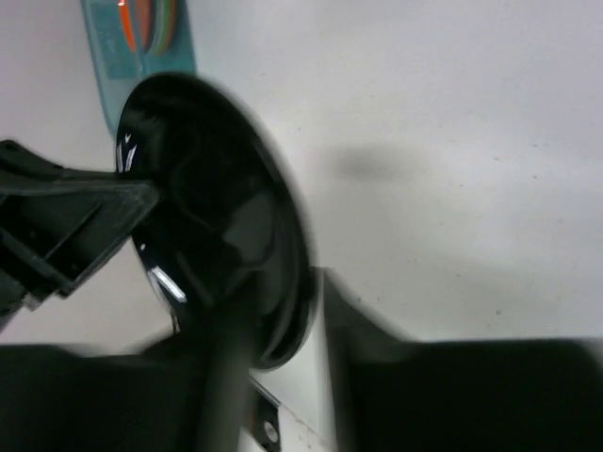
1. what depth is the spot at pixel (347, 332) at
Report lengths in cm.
8.2 cm.
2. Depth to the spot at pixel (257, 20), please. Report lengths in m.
0.384 m.
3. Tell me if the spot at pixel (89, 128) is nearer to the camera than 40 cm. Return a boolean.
False
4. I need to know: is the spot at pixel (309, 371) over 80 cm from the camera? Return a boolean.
False
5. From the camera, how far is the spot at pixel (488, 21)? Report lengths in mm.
213 mm.
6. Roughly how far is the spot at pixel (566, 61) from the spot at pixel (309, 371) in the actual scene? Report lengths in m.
0.377 m.
